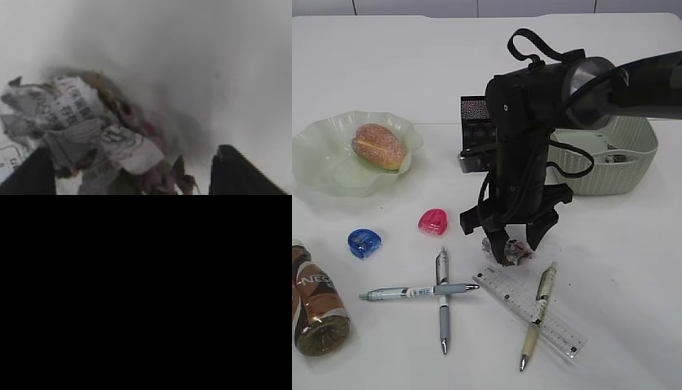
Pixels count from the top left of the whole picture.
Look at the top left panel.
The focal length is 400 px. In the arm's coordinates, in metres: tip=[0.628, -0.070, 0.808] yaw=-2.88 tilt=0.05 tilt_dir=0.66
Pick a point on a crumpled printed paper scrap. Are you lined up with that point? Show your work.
Crumpled printed paper scrap: pixel (95, 148)
Spot straight below the gripper: (130, 158)
Gap right in the picture ≈ -0.011 m
Gap up in the picture ≈ 0.003 m
Picture right, in the arm's axes = (cos(yaw), sin(yaw)) = (cos(-2.88), sin(-2.88)) = (-0.966, -0.259)
Picture up, in the arm's axes = (-sin(yaw), cos(yaw)) = (0.259, -0.966)
Move = gap right × picture right + gap up × picture up = -0.011 × (-0.966, -0.259) + 0.003 × (0.259, -0.966) = (0.011, 0.000) m
Goal = tip + move = (0.628, -0.070) + (0.011, 0.000) = (0.639, -0.070) m
Distance to move = √(0.011² + 0.000²) = 0.011 m
Lined up (within 0.02 m)? 0.011 < 0.02, so yes
